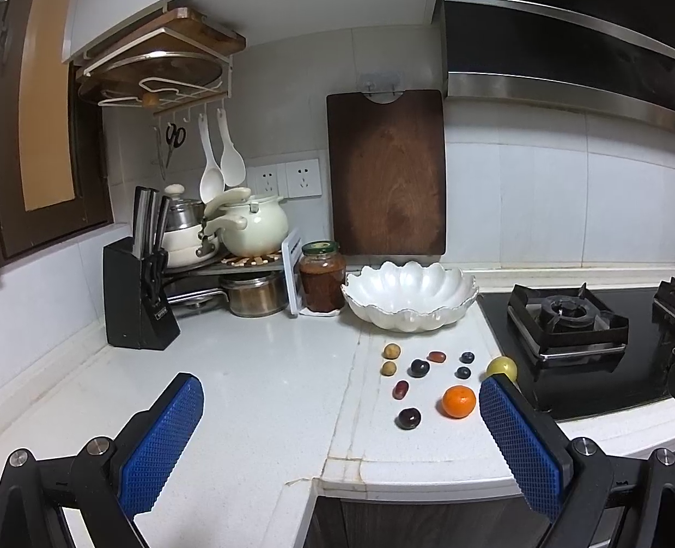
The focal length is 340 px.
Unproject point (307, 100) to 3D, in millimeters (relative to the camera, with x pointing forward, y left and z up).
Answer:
(733, 73, 420)

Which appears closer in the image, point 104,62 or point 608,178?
point 104,62

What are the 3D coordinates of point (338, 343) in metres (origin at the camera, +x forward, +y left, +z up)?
(0.614, -0.001, -0.129)

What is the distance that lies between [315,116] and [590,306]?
74.1 cm

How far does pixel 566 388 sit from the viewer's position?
0.392 meters

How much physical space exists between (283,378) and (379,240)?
413 mm

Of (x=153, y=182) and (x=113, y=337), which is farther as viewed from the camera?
(x=153, y=182)

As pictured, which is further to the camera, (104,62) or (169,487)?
(104,62)

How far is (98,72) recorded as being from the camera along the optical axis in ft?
1.366

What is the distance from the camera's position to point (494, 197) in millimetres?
734

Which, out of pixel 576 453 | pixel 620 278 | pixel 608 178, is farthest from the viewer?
pixel 620 278

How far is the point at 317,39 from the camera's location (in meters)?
0.674

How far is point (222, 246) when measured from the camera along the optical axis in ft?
2.557

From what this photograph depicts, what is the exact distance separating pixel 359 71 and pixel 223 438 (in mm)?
786

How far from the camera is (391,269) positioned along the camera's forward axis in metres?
0.806

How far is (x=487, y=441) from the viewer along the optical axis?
34.3 cm

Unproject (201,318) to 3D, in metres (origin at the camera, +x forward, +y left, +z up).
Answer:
(0.760, 0.330, -0.106)

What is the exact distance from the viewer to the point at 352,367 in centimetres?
53.1

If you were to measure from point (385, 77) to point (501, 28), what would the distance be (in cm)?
30.1

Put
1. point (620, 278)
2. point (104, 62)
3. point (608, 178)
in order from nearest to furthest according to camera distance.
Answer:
point (104, 62)
point (608, 178)
point (620, 278)

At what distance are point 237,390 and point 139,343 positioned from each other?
29.0 cm

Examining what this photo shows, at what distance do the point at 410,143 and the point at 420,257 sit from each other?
0.280 m

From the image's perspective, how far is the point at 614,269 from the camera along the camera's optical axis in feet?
2.311
